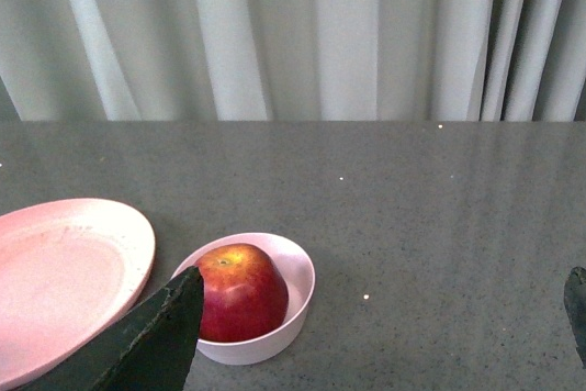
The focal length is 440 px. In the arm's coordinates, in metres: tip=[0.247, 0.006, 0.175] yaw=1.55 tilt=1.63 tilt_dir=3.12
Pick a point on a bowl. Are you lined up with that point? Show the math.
Bowl: at (293, 263)
Spot straight below the gripper: below the picture
Gap right in the picture ≈ -0.065 m
Gap up in the picture ≈ 0.252 m
Picture right, in the arm's axes = (cos(yaw), sin(yaw)) = (cos(1.55), sin(1.55)) = (0.021, 1.000)
Picture up, in the arm's axes = (-sin(yaw), cos(yaw)) = (-1.000, 0.021)
Move = gap right * picture right + gap up * picture up = -0.065 * (0.021, 1.000) + 0.252 * (-1.000, 0.021) = (-0.253, -0.060) m
Target = tip + move = (0.247, 0.006) + (-0.253, -0.060) = (-0.006, -0.054) m
Length of the move = sqrt((-0.253)^2 + (-0.060)^2) = 0.260 m
Lined up (within 0.02 m)? 0.260 >= 0.02, so no
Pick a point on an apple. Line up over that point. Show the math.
Apple: at (246, 295)
Spot straight below the gripper: below the picture
Gap right in the picture ≈ -0.091 m
Gap up in the picture ≈ 0.178 m
Picture right, in the arm's axes = (cos(yaw), sin(yaw)) = (cos(1.55), sin(1.55)) = (0.021, 1.000)
Picture up, in the arm's axes = (-sin(yaw), cos(yaw)) = (-1.000, 0.021)
Move = gap right * picture right + gap up * picture up = -0.091 * (0.021, 1.000) + 0.178 * (-1.000, 0.021) = (-0.180, -0.087) m
Target = tip + move = (0.247, 0.006) + (-0.180, -0.087) = (0.067, -0.081) m
Length of the move = sqrt((-0.180)^2 + (-0.087)^2) = 0.200 m
Already lined up (within 0.02 m)? 0.200 >= 0.02, so no
